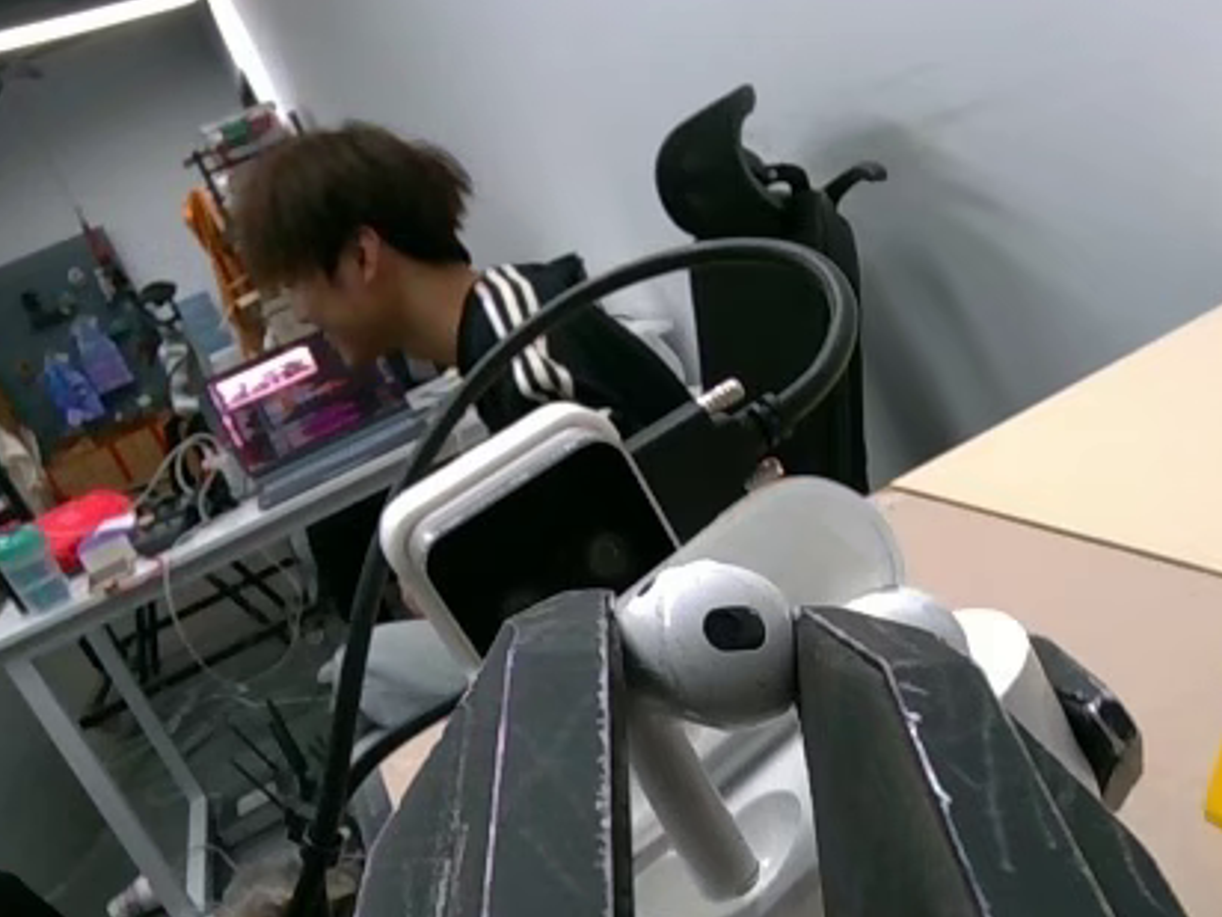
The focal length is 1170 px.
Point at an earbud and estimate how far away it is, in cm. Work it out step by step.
Position in the image: (707, 630)
Opposite edges: (707, 562), (707, 725)
Size in pixels = 725 - 562 = 163 px
True size ≈ 1.5 cm
Distance = focal length · true size / size in pixels = 1170 · 1.5 / 163 = 10.8 cm
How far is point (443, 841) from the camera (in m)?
0.065
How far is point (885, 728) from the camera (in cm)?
7.5
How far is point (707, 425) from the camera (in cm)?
22.5
